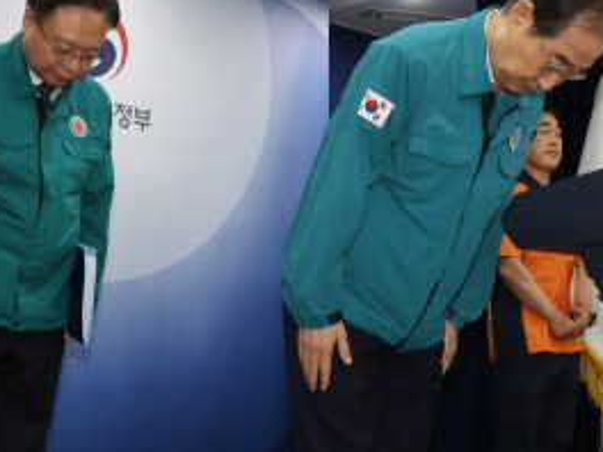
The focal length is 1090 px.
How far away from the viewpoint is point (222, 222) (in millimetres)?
4118

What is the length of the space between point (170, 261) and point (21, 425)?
5.40 ft

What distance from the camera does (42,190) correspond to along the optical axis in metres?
2.30

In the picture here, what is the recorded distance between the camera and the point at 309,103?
4.46 meters

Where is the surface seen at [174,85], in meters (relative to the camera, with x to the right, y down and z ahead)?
(-0.46, -0.51, 3.99)

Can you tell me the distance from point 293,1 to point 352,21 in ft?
2.41

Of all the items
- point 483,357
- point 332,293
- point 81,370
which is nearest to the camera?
point 332,293

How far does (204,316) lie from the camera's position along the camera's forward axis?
4029 mm

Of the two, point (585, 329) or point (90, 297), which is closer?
point (90, 297)

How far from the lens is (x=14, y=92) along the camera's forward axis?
2315 millimetres

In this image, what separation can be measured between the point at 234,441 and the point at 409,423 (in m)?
2.32

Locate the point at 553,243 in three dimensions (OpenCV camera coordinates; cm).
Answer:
(42, 3, 185)

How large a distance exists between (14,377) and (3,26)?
162 cm

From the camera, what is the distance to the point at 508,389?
3.83 m

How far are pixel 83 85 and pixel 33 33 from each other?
0.67 ft

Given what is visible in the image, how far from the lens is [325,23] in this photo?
4.59 m

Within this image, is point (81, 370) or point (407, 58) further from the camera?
point (81, 370)

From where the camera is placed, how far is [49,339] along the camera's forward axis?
7.76 ft

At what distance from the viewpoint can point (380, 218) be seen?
71.9 inches

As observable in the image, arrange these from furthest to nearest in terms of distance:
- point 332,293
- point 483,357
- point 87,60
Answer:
point 483,357 → point 87,60 → point 332,293

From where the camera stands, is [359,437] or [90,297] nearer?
[359,437]

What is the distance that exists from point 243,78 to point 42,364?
209 cm

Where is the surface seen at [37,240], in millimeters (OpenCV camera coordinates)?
(-553, 31, 2283)
